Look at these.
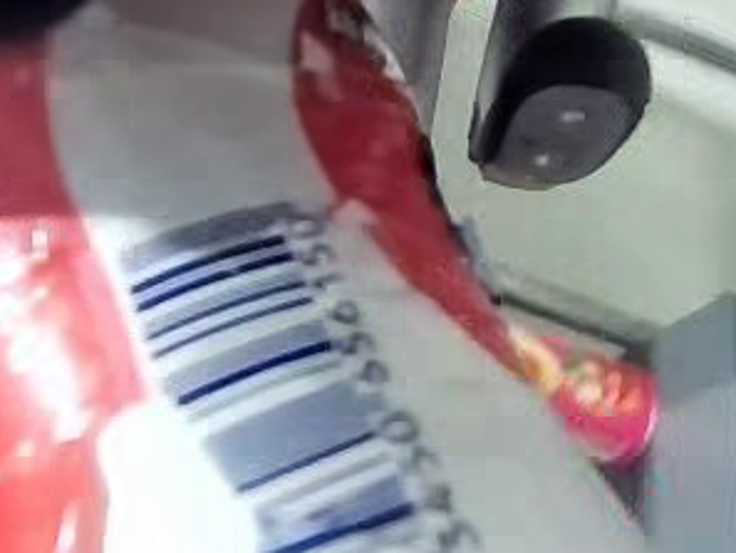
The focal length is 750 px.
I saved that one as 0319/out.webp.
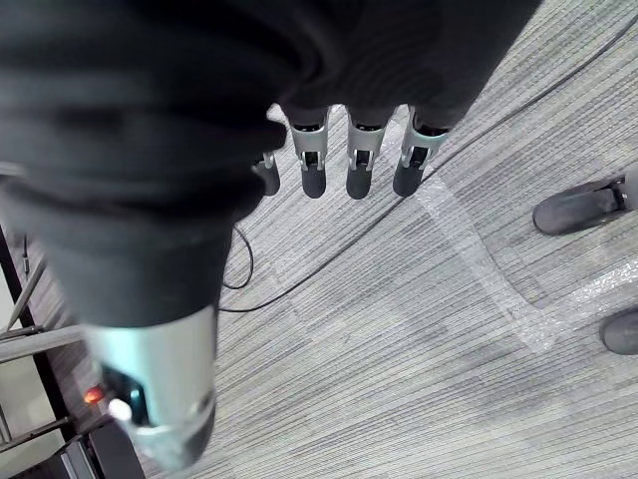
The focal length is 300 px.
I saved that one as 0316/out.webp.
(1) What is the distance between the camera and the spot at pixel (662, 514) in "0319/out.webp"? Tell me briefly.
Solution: The depth is 38.0 cm.
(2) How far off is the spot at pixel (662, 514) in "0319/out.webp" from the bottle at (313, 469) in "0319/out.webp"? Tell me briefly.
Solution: Just about 36.7 cm.
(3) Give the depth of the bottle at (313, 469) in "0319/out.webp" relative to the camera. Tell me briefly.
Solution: Roughly 5.7 cm from the viewpoint.
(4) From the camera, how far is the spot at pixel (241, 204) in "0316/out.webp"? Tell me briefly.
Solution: Around 6.2 cm.
